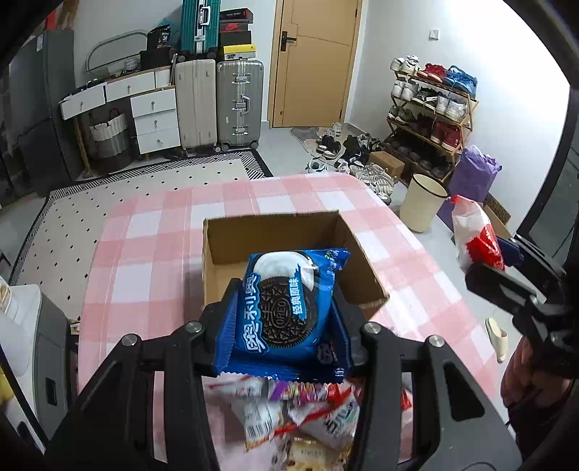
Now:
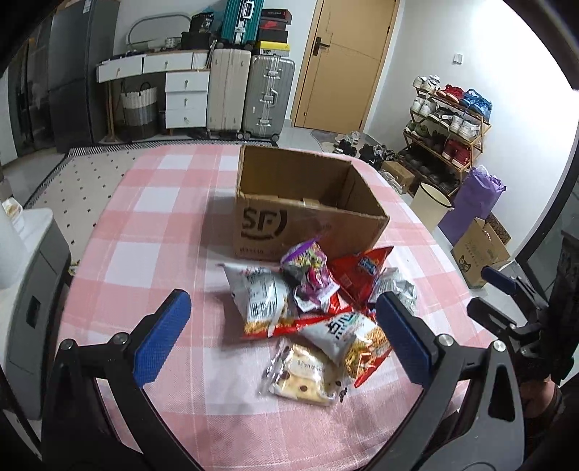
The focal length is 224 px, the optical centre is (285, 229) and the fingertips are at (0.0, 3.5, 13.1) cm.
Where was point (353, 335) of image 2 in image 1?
[350, 435]
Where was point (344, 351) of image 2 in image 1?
[342, 444]
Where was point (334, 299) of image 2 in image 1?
[332, 386]
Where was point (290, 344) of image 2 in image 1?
[292, 437]
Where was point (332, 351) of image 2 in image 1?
[332, 443]
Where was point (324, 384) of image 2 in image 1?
[327, 463]
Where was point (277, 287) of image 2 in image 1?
[269, 408]
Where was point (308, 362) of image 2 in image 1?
[311, 450]
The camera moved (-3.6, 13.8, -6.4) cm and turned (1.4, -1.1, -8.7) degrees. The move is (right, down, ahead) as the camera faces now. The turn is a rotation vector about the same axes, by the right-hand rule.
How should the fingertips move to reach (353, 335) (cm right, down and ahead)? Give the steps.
Match in image 1: (350, 435)
Lens distortion: too large to triangulate
Depth by eye ≈ 22.7 cm
Right of the camera ≈ 7.9 cm
Down from the camera ≈ 12.1 cm
From the fingertips = (right, down, depth) - fingertips = (7.9, 12.1, 22.7) - (0.0, 3.5, 13.1) = (7.9, 8.6, 9.6) cm
If I closed now, would that point be between the fingertips? no
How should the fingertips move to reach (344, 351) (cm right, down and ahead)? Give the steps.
Match in image 1: (342, 444)
Lens distortion: too large to triangulate
Depth by eye ≈ 22.6 cm
Right of the camera ≈ 6.9 cm
Down from the camera ≈ 14.2 cm
From the fingertips = (right, down, depth) - fingertips = (6.9, 14.2, 22.6) - (0.0, 3.5, 13.1) = (6.9, 10.7, 9.5) cm
If I closed now, would that point be between the fingertips? no
